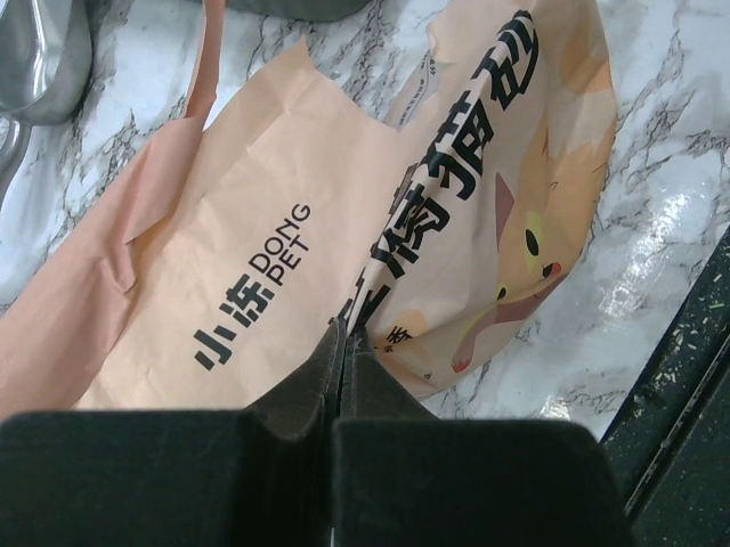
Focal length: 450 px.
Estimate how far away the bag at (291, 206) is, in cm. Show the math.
Physical size ≈ 19.6 cm
Opposite edges: (83, 221), (600, 186)
Size in pixels = √((600 − 83)² + (221 − 186)²) = 518 px
Depth = focal length × physical size ÷ size in pixels = 450 × 19.6 ÷ 518 = 17.0 cm
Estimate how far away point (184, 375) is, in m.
0.143
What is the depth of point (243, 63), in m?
0.347
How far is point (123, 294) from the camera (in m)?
0.142
